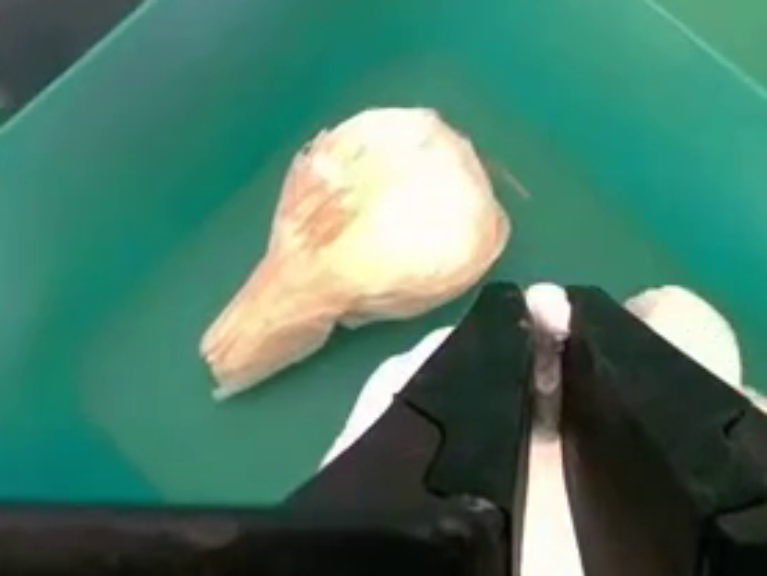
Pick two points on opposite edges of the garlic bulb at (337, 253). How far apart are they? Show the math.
True size ≈ 3.5 cm
Edges: (294, 158), (367, 320)
Size in the image = √((367 - 294)² + (320 - 158)²) = 178 px
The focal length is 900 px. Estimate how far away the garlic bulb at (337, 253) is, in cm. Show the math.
Depth = focal length · true size / size in the image = 900 · 3.5 / 178 = 17.7 cm
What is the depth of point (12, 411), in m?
0.168
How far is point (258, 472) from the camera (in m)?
0.183
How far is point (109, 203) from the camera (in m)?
0.170
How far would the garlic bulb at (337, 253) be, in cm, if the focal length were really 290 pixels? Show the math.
Depth = focal length · true size / size in the image = 290 · 3.5 / 178 = 5.7 cm
